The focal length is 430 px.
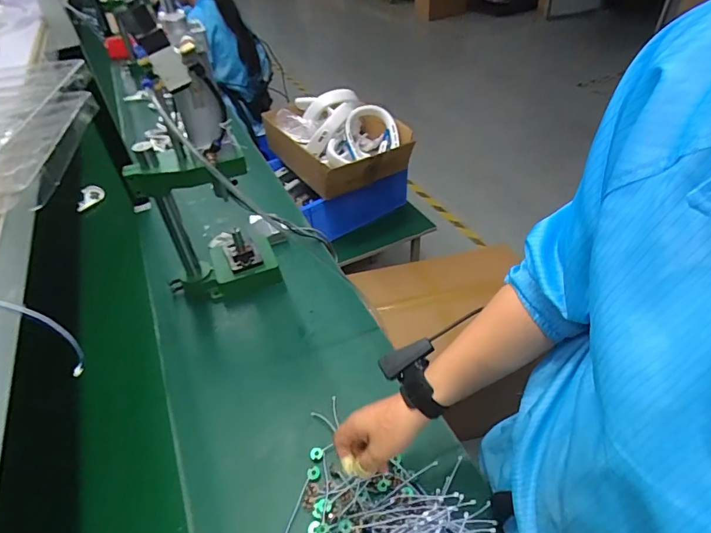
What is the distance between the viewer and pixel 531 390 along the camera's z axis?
48.8 cm

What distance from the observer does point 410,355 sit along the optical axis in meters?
0.53

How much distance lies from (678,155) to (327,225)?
1220mm

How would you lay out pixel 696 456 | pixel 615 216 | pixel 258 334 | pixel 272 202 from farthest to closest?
pixel 272 202 > pixel 258 334 > pixel 615 216 > pixel 696 456

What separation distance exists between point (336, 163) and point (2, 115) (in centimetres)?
99.9

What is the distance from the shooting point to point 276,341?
0.82m

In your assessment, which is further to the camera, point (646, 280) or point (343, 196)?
point (343, 196)

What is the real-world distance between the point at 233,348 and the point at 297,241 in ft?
0.98

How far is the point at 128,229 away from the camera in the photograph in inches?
45.34

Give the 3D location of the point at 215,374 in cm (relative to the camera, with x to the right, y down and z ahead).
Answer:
(-24.2, 18.7, 74.8)

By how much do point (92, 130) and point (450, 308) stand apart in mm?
1038

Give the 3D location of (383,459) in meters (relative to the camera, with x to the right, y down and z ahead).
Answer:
(0.033, 0.225, 0.504)

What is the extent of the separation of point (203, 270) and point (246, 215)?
0.808 ft

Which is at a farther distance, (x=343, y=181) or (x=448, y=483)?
(x=343, y=181)

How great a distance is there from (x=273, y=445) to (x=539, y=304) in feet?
1.48

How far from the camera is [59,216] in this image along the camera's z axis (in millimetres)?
1158

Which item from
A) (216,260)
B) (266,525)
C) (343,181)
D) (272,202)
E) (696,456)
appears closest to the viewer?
(696,456)

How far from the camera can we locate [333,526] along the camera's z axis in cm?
56.0

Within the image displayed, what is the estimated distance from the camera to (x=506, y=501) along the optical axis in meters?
0.50

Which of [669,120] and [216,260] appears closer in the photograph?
[669,120]

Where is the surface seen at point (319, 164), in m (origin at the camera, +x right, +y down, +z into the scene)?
(-0.105, -0.299, 1.272)

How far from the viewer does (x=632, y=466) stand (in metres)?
0.25

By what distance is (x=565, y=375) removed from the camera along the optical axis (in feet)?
1.43
